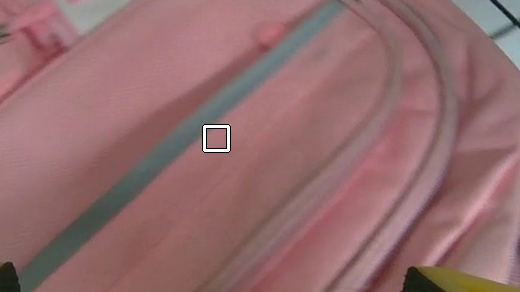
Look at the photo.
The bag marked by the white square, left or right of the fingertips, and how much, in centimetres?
right by 0.4cm

